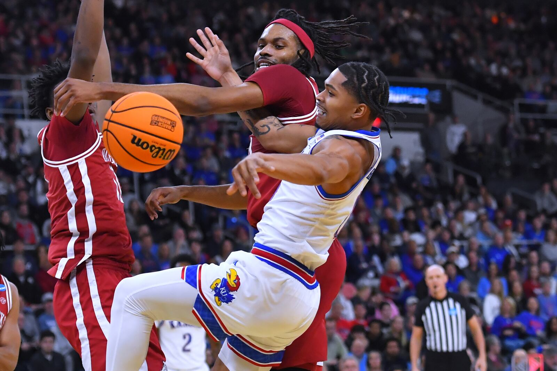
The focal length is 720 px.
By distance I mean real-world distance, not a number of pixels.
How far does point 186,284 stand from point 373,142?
3.89 ft

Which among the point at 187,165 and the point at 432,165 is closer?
the point at 187,165

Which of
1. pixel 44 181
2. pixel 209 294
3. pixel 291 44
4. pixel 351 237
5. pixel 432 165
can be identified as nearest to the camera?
pixel 209 294

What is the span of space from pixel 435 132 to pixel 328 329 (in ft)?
32.4

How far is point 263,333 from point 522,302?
1079cm

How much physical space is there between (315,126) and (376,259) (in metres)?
9.70

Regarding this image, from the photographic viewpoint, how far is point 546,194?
694 inches

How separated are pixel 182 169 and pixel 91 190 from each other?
934 cm

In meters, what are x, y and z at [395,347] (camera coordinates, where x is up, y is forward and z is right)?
(-2.34, 10.37, 1.69)

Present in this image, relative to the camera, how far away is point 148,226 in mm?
12344

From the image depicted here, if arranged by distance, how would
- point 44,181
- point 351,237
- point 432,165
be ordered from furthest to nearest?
point 432,165, point 351,237, point 44,181

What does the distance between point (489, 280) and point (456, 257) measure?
0.79m

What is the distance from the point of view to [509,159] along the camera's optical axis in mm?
18906

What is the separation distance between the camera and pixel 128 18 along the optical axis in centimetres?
1698

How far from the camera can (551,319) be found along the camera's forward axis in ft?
40.3

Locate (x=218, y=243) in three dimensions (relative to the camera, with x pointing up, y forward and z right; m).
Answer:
(-0.98, 12.15, -1.02)

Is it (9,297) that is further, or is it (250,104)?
(9,297)

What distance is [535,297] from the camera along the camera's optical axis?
1355cm

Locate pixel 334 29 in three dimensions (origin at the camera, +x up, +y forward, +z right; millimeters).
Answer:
(1057, 4844, 377)

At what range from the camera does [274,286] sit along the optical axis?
3527 millimetres

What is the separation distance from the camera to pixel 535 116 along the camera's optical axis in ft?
66.0

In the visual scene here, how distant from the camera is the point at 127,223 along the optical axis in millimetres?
11484

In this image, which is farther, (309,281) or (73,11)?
(73,11)
